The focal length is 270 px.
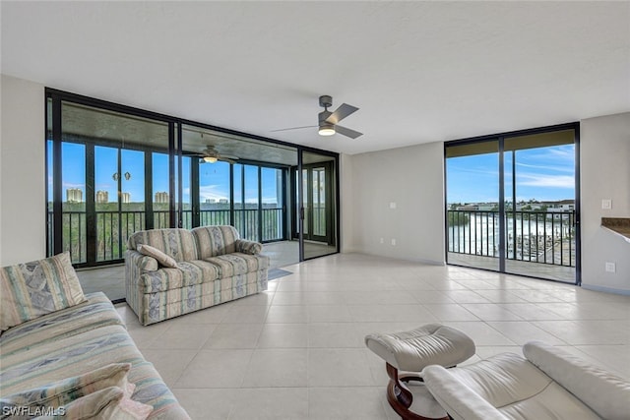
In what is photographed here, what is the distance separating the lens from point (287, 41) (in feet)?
6.61

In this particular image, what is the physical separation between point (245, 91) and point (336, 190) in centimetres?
383

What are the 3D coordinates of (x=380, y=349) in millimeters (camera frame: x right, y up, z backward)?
(380, -811, -1562)

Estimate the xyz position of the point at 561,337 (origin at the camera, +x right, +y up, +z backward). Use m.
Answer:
(2.18, -1.13, -2.38)

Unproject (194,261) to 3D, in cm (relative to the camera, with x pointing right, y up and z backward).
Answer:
(-153, -65, -341)

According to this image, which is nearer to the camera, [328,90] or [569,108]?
[328,90]

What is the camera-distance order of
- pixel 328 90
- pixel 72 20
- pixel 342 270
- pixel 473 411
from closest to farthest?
pixel 473 411 → pixel 72 20 → pixel 328 90 → pixel 342 270

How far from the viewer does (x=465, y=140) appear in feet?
16.3

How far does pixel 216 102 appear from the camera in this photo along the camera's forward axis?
320 cm

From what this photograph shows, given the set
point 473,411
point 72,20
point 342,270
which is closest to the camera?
point 473,411

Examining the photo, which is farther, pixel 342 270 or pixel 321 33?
pixel 342 270

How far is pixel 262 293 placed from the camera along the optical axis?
144 inches

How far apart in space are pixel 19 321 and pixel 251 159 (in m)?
6.26

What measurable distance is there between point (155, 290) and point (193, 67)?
7.12 ft

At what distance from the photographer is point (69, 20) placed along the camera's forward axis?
1.79 meters

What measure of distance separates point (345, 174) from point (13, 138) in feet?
17.4

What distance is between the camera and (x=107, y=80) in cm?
264

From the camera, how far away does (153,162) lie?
3.78m

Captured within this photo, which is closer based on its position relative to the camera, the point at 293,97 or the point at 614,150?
the point at 293,97

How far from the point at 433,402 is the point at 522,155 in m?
5.05

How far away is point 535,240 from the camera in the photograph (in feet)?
17.4

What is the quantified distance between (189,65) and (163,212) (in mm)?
2178

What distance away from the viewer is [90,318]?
1.78m
